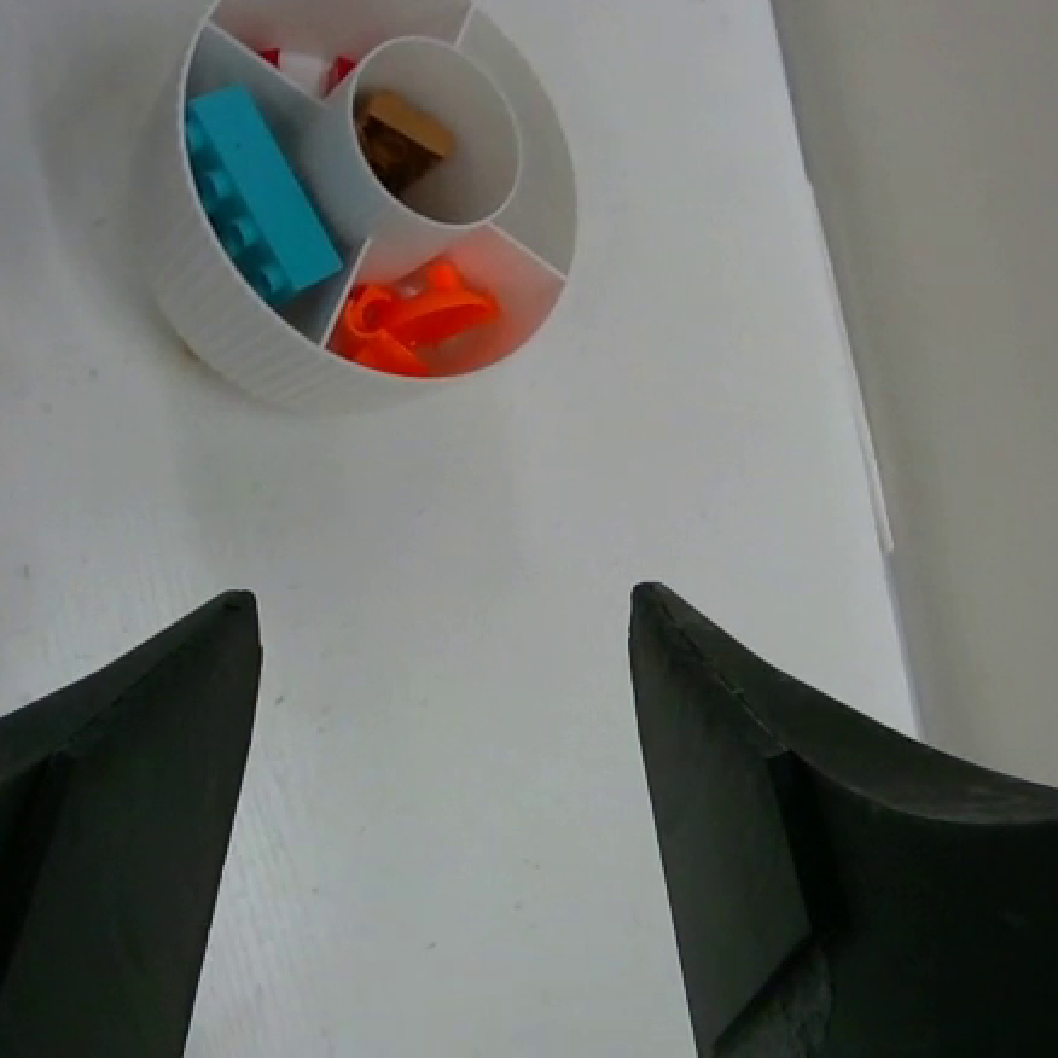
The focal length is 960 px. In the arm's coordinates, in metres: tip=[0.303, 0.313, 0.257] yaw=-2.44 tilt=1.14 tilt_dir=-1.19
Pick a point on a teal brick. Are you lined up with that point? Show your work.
Teal brick: at (262, 194)
Where the gripper would land, going straight down: (105, 634)
Error right in the picture ≈ 0.017 m
Error up in the picture ≈ 0.131 m
Picture right, in the arm's axes = (cos(yaw), sin(yaw)) = (cos(-2.44), sin(-2.44)) = (-0.764, -0.645)
Picture up, in the arm's axes = (-sin(yaw), cos(yaw)) = (0.645, -0.764)
Move = error right × picture right + error up × picture up = 0.017 × (-0.764, -0.645) + 0.131 × (0.645, -0.764) = (0.072, -0.111) m
New position = tip + move = (0.303, 0.313) + (0.072, -0.111) = (0.375, 0.202) m
Length of the move = √(0.072² + (-0.111)²) = 0.132 m
Lined up (within 0.02 m)? 0.132 ≥ 0.02, so no
